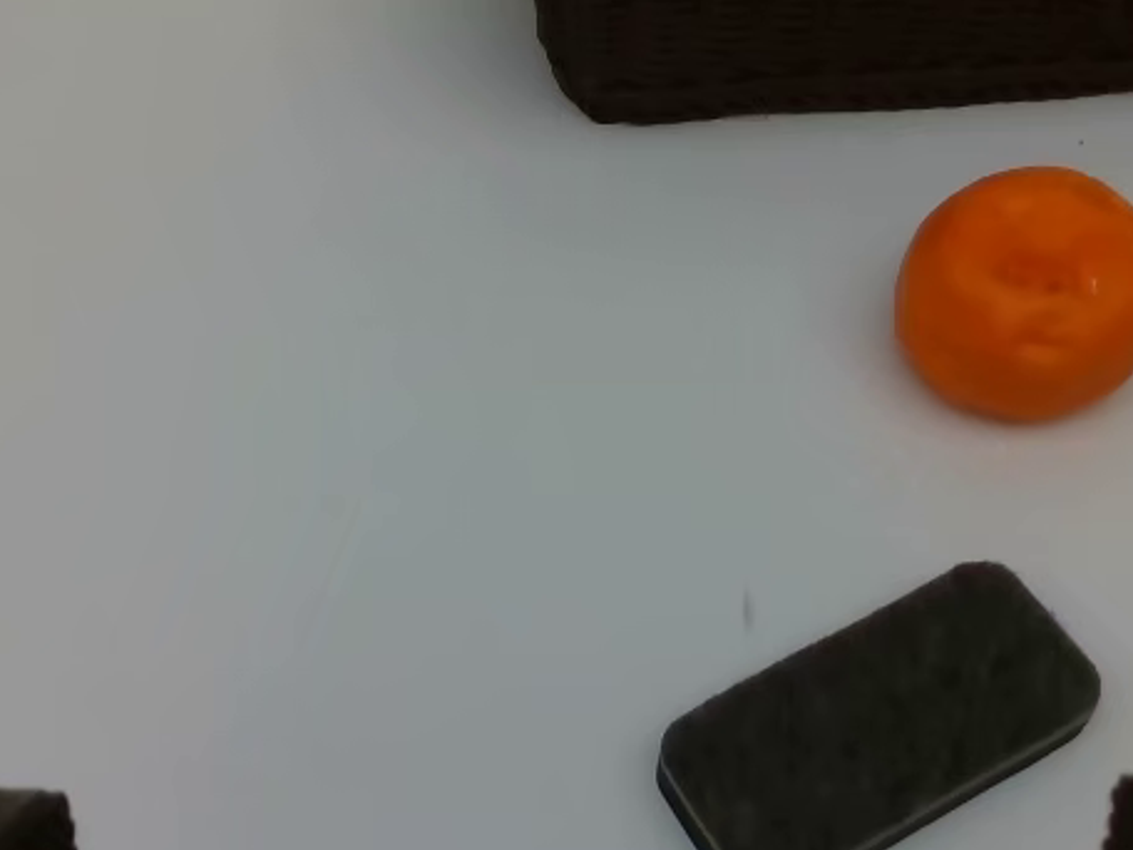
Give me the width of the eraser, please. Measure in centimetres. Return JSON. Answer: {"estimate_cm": 5.2}
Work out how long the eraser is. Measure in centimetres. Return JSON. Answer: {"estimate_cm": 11.4}
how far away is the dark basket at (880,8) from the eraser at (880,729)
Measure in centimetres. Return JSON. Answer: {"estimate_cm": 23.5}
